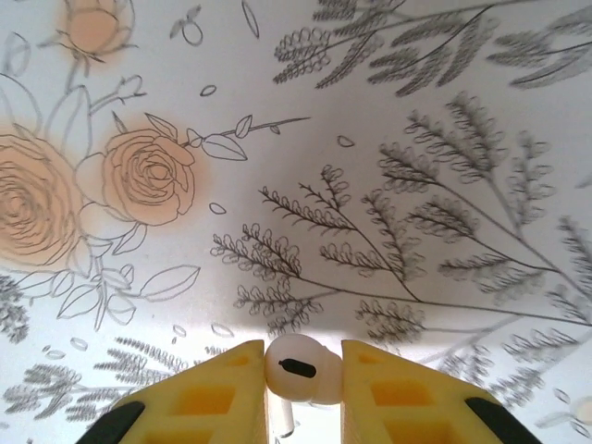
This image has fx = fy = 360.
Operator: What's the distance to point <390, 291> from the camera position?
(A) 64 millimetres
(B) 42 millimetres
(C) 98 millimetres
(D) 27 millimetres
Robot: C
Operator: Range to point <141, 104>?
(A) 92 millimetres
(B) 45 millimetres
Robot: A
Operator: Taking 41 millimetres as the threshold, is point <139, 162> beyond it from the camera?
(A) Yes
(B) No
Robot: A
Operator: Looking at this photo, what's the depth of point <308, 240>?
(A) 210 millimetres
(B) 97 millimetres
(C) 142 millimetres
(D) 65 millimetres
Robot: B
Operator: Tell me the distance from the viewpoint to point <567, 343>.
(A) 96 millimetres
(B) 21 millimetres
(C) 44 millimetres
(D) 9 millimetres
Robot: A
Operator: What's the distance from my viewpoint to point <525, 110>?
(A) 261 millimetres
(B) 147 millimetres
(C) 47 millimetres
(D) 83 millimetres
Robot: D
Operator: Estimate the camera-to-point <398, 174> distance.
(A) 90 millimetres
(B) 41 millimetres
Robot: A
